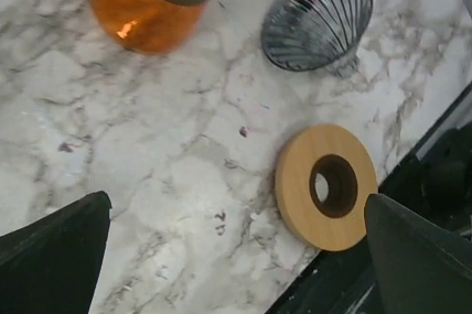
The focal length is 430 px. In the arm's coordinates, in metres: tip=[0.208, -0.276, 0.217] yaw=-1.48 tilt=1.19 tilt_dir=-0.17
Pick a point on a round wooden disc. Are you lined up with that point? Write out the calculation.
Round wooden disc: at (330, 225)
Spot straight below the gripper: (95, 229)
Error right in the picture ≈ 0.204 m
Error up in the picture ≈ 0.008 m
Picture right, in the arm's axes = (cos(yaw), sin(yaw)) = (cos(-1.48), sin(-1.48)) = (0.091, -0.996)
Picture up, in the arm's axes = (-sin(yaw), cos(yaw)) = (0.996, 0.091)
Move = error right * picture right + error up * picture up = 0.204 * (0.091, -0.996) + 0.008 * (0.996, 0.091) = (0.027, -0.202) m
Target = tip + move = (0.208, -0.276) + (0.027, -0.202) = (0.235, -0.478) m
Length of the move = sqrt(0.027^2 + (-0.202)^2) = 0.204 m
Lined up (within 0.02 m)? 0.204 >= 0.02, so no
